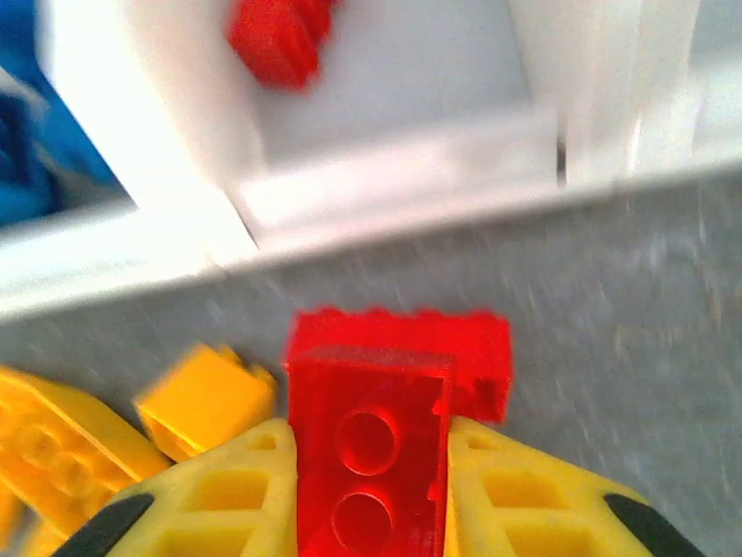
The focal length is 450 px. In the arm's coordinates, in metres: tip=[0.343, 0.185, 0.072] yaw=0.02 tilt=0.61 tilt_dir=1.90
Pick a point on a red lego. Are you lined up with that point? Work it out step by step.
Red lego: at (369, 447)
Spot straight below the gripper: (377, 445)
Offset right in the image ~ 0.000 m
Offset up in the image ~ 0.002 m
Image right, in the arm's axes = (cos(yaw), sin(yaw)) = (cos(0.02), sin(0.02)) = (1.000, 0.020)
Image up, in the arm's axes = (-sin(yaw), cos(yaw)) = (-0.020, 1.000)
Move = offset right * image right + offset up * image up = 0.000 * (1.000, 0.020) + 0.002 * (-0.020, 1.000) = (0.000, 0.002) m
Target = tip + move = (0.343, 0.185) + (0.000, 0.002) = (0.343, 0.187) m
Length of the move = sqrt(0.000**2 + 0.002**2) = 0.002 m
Lined up (within 0.02 m)? 0.002 < 0.02, so yes
